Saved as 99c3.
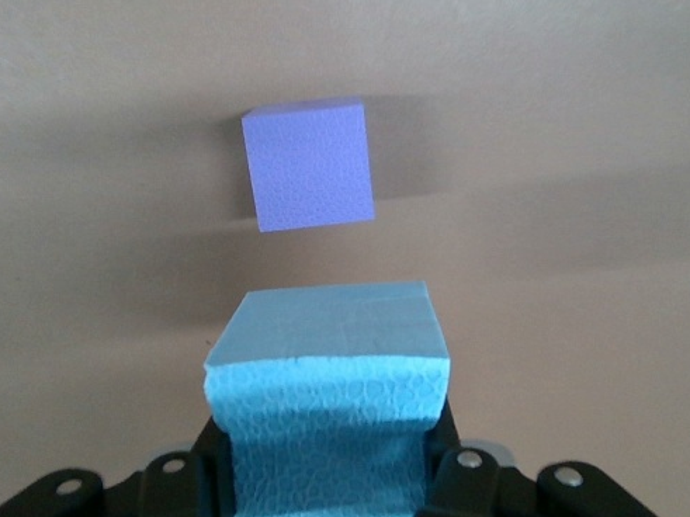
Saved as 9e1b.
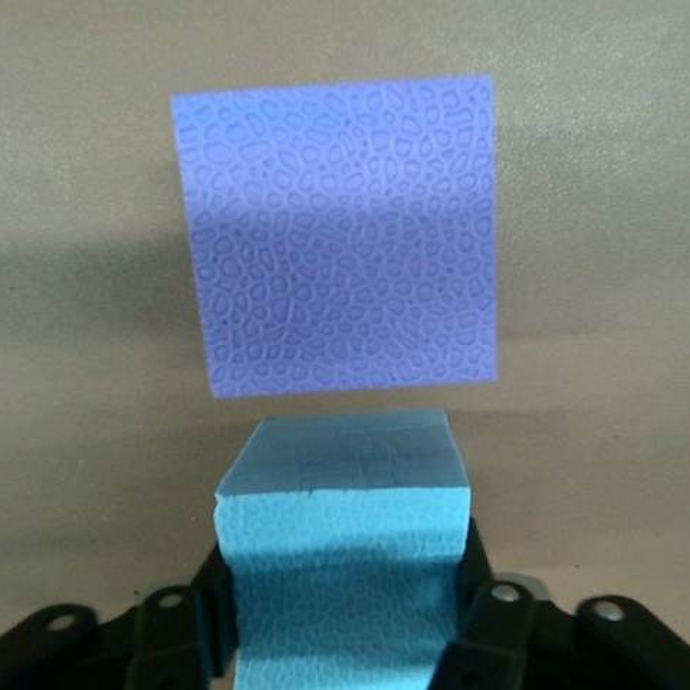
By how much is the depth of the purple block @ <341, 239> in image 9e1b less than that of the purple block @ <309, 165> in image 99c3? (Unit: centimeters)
16.4cm.
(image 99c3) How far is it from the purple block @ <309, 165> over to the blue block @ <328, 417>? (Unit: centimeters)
Approximately 14.9cm.
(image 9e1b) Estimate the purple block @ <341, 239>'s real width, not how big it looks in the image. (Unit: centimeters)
Approximately 5.7cm.
